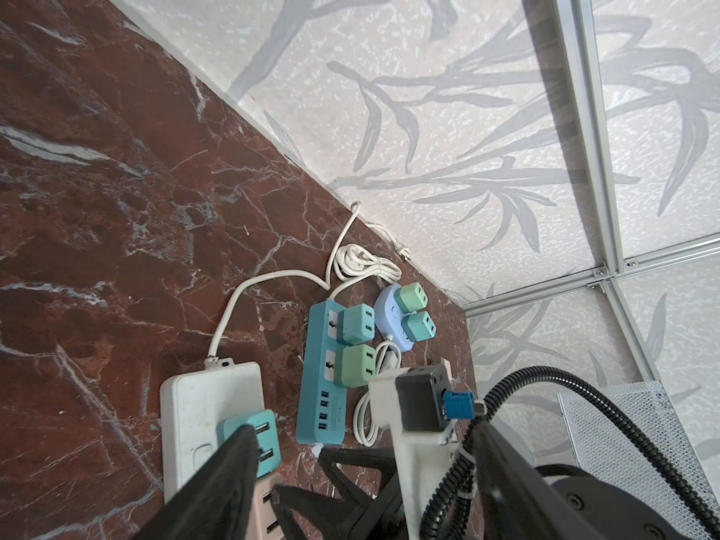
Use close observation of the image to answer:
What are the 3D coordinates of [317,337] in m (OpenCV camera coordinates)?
(-0.054, 0.080, 0.385)

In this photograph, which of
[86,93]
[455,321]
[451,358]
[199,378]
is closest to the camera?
[199,378]

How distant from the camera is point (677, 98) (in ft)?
1.394

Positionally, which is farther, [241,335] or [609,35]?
[609,35]

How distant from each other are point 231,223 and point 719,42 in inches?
25.22

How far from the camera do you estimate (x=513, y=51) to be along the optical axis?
38.8 centimetres

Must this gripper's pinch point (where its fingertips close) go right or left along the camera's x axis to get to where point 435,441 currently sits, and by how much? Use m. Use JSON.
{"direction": "right", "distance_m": 0.042}

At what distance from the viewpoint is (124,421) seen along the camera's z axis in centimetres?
23.4

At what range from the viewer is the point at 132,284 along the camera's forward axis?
26.6 centimetres

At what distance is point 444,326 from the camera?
767 mm

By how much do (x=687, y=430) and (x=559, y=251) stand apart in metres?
0.401

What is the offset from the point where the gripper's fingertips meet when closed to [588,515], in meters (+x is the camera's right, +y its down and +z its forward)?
(0.095, 0.046, 0.031)

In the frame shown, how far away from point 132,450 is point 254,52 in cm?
42.8

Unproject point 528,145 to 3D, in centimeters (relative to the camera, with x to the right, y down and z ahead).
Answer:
(28.1, -19.4, 49.7)

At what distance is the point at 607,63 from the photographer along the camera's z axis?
39.3 centimetres

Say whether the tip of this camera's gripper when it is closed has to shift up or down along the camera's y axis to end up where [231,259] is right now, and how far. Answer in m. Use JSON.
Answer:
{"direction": "up", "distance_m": 0.062}

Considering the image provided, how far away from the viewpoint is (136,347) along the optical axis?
254 millimetres

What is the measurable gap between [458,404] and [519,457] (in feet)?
0.340

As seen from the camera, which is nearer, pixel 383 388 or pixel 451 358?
pixel 383 388

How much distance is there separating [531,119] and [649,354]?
560 mm

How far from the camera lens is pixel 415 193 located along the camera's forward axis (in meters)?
0.589

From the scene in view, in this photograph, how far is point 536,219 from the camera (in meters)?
0.640

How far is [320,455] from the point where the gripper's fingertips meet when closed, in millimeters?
205

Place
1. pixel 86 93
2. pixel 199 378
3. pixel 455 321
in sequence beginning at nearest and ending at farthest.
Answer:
pixel 199 378 → pixel 86 93 → pixel 455 321

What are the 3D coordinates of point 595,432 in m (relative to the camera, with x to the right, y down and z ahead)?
(0.492, 0.317, 0.621)

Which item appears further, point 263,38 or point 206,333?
point 263,38

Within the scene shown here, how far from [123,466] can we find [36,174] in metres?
0.217
